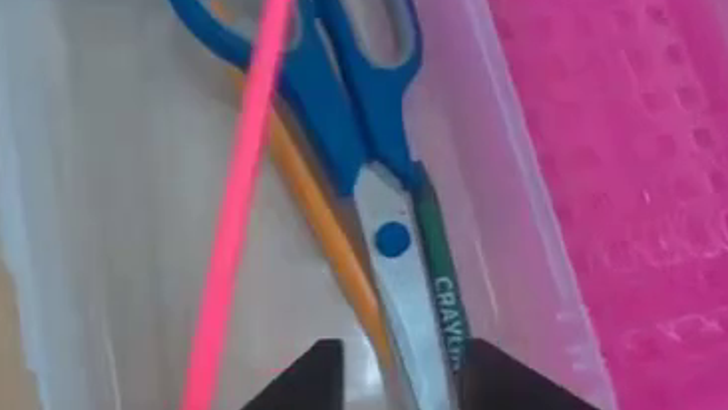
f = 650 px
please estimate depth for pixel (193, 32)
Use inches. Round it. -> 7 inches.
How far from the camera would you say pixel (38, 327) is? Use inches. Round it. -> 7 inches.
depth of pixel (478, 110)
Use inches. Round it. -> 8 inches.
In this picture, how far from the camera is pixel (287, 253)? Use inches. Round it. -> 7 inches.
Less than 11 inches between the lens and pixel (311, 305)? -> Yes.
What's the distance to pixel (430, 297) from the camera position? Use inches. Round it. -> 7 inches.
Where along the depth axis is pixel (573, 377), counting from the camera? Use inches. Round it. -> 7 inches.
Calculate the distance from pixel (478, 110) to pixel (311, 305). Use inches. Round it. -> 3 inches.
